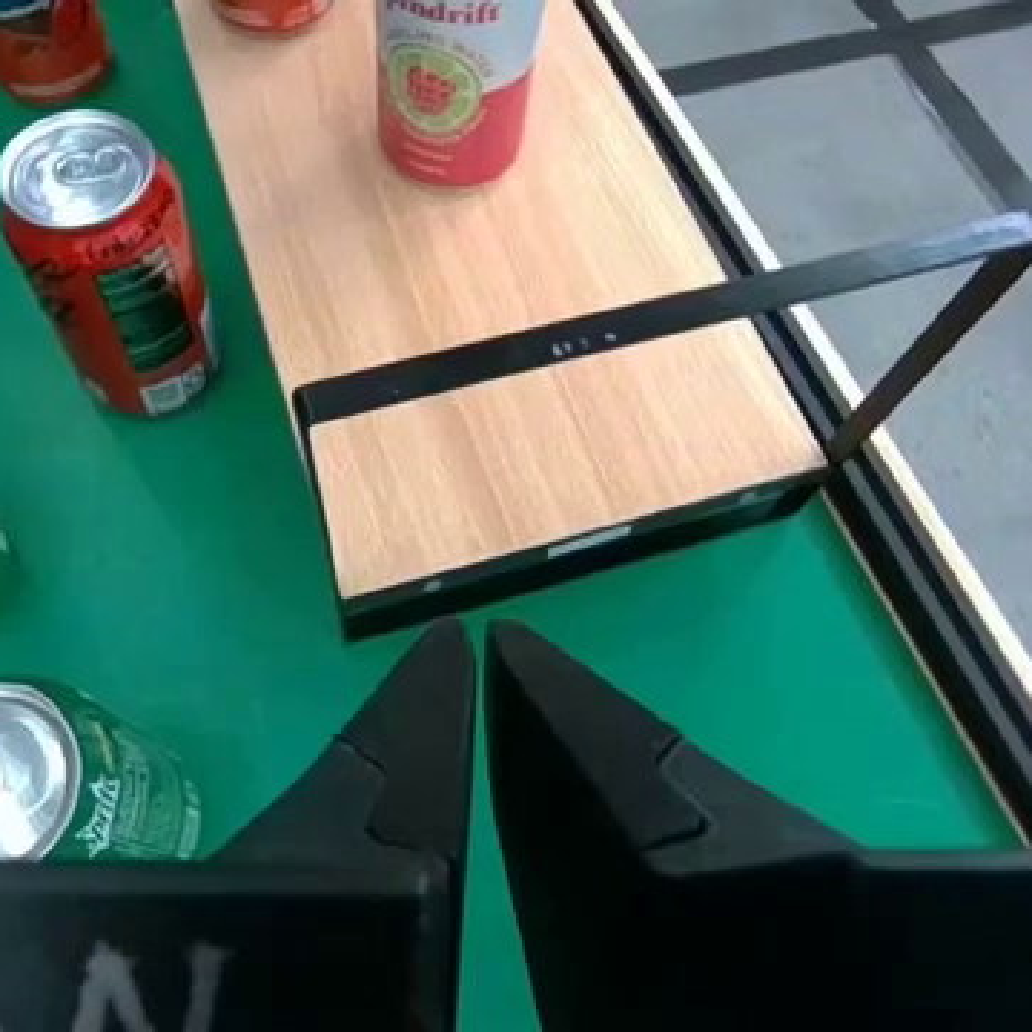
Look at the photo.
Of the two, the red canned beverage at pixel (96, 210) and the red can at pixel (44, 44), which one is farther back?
red can

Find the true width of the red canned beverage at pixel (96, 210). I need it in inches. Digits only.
2.4

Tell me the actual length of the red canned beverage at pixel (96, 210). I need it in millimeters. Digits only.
125

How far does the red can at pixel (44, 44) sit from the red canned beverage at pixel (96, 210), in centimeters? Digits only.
20.9

